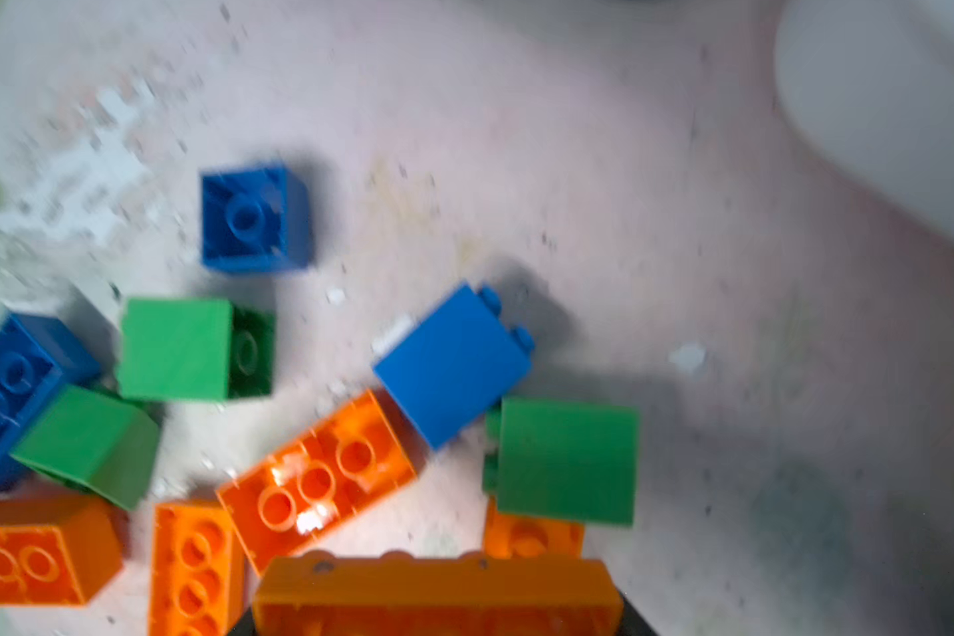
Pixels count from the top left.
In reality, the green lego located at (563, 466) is 4 centimeters wide.
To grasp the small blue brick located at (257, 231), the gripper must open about 4 centimeters.
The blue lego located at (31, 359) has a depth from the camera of 17 centimeters.
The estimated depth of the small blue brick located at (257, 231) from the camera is 16 centimeters.
